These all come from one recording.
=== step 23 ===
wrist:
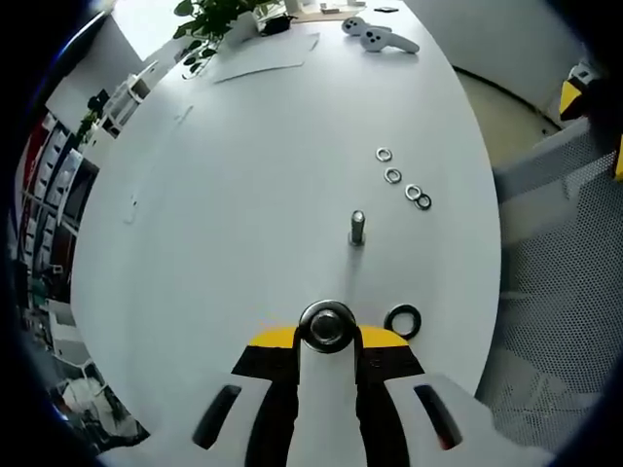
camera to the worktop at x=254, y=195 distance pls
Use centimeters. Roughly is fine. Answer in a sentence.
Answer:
I'd estimate 23 cm.
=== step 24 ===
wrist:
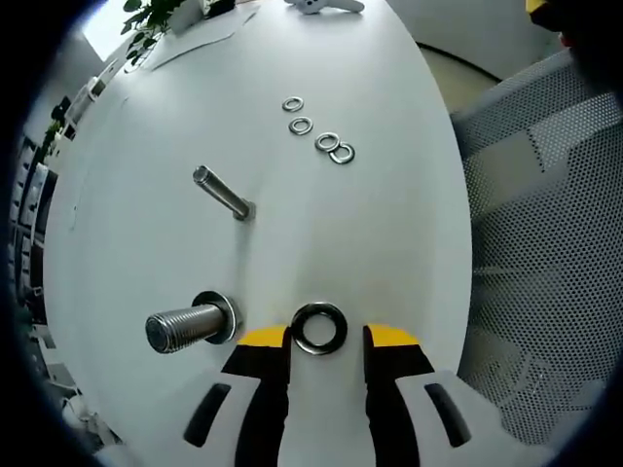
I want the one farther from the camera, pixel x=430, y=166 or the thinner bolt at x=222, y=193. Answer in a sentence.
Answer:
The farther one is pixel x=430, y=166.
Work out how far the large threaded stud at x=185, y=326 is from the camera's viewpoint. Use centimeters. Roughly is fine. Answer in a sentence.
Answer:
The camera is 7 cm from the large threaded stud at x=185, y=326.
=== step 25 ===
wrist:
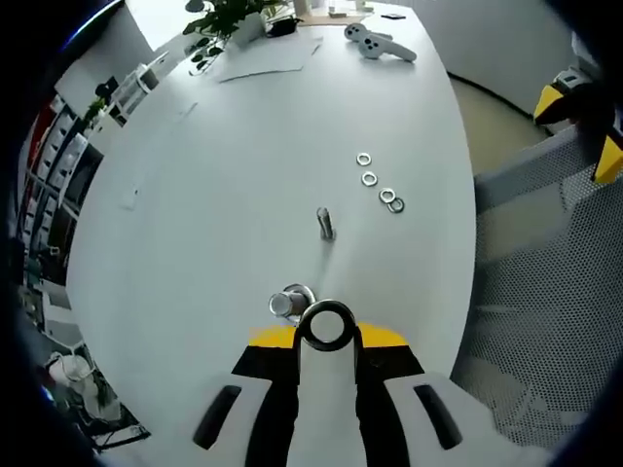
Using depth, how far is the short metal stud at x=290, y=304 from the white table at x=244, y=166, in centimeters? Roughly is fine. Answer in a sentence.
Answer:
I'd say 21 cm.
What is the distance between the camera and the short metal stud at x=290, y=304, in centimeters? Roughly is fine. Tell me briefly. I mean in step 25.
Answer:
14 cm from the camera.
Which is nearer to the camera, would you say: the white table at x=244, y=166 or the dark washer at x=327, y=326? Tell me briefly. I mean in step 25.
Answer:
The dark washer, I think.
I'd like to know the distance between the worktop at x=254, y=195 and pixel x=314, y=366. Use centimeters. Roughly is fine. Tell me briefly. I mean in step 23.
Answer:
Roughly 20 cm in a straight line.
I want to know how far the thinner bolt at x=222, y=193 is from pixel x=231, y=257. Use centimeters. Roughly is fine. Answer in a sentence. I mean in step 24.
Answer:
I get 5 cm.
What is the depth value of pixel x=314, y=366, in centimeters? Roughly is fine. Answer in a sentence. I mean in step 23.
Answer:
That's 17 cm.
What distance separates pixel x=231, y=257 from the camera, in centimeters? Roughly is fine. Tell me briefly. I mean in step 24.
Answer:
Estimated at 14 cm.
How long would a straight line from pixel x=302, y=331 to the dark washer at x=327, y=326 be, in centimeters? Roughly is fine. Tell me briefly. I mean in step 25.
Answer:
8 cm
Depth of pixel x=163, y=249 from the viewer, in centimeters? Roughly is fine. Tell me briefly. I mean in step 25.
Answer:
Around 24 cm.
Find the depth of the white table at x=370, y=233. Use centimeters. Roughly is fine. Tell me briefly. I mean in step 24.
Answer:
Roughly 14 cm.
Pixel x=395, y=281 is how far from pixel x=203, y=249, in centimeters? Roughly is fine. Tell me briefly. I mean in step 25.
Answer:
Roughly 23 cm.
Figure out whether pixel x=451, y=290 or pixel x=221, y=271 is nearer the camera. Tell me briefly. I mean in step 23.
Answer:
Looks like pixel x=451, y=290.
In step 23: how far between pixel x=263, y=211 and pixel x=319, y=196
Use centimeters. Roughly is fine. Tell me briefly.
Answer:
Estimated: 7 cm.
